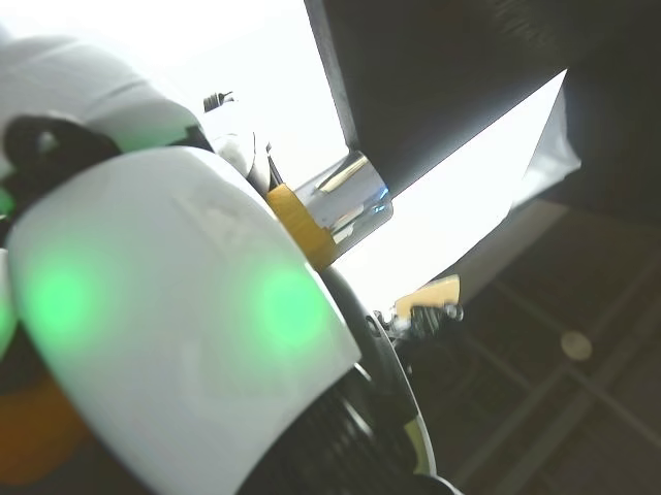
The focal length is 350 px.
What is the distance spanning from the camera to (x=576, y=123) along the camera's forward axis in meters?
0.57

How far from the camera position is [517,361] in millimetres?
1965

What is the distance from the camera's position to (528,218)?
6.461 feet

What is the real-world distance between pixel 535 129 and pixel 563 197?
1.298ft

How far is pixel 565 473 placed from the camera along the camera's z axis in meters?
1.71

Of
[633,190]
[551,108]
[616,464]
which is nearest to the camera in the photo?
[551,108]

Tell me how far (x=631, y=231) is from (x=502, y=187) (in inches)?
86.86

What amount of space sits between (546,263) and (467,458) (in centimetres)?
127.1

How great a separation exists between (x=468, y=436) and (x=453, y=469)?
0.19m

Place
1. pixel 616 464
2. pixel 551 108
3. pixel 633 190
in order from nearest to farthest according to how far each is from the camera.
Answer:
pixel 551 108
pixel 633 190
pixel 616 464

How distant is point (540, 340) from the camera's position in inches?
77.93

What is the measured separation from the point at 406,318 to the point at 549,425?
199.0 cm

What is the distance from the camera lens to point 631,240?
212.5 cm

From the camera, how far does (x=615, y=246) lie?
2.12 metres

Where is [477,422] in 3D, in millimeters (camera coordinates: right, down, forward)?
(754, 816, 1903)

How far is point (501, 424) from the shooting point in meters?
1.87

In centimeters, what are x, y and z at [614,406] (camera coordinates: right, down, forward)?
(145.8, 69.8, 178.9)

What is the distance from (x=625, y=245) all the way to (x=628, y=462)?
4.159ft

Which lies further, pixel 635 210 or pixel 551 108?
pixel 635 210

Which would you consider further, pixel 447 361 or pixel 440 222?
pixel 447 361

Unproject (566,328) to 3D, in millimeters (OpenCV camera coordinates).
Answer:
(1312, 300, 1976)

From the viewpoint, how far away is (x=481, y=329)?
2070 millimetres
